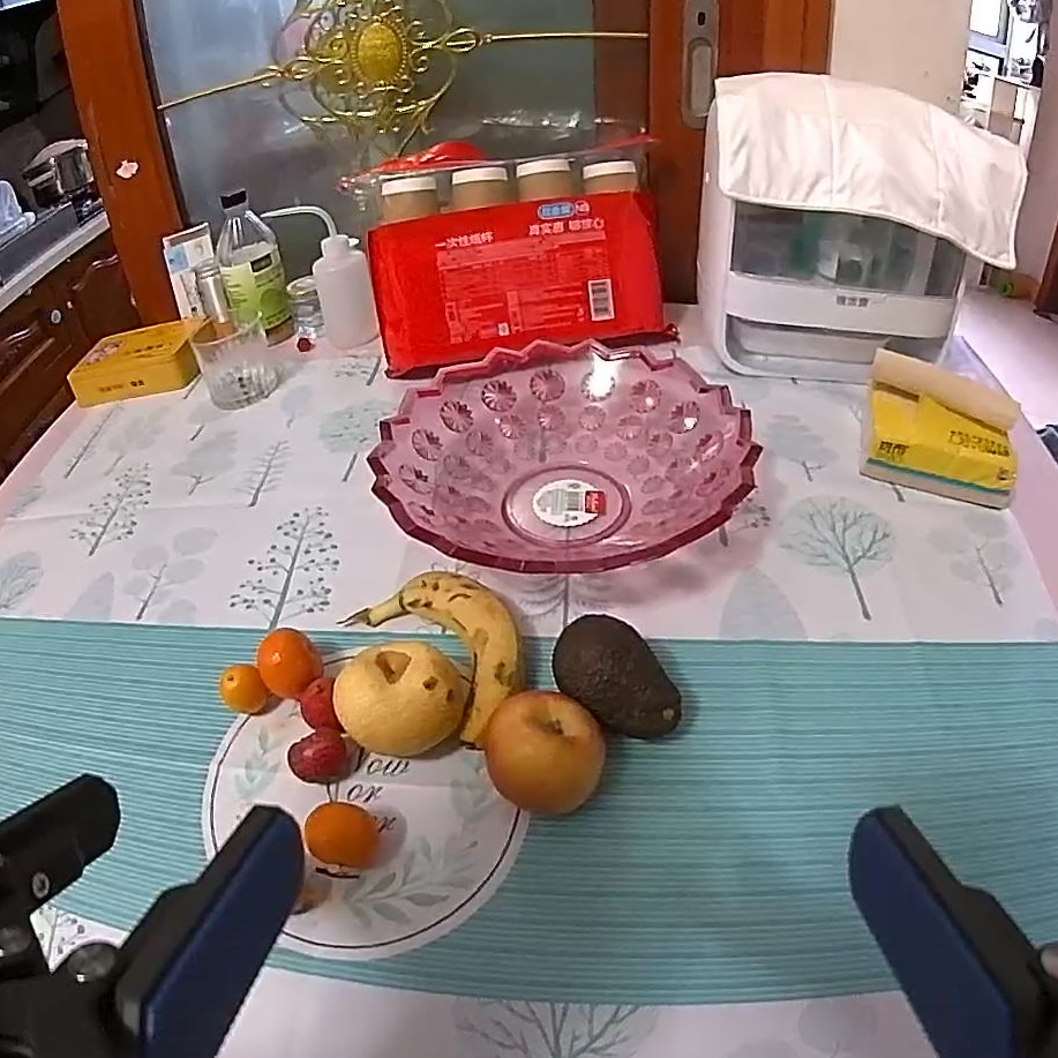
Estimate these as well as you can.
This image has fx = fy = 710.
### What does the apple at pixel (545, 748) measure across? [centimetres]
about 6.1 cm

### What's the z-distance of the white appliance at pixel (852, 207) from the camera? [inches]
about 19.0 in

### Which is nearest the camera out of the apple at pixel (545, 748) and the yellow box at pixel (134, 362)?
the apple

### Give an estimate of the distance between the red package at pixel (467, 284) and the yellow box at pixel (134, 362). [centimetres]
about 42.7 cm

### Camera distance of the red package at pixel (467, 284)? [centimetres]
about 61.6 cm

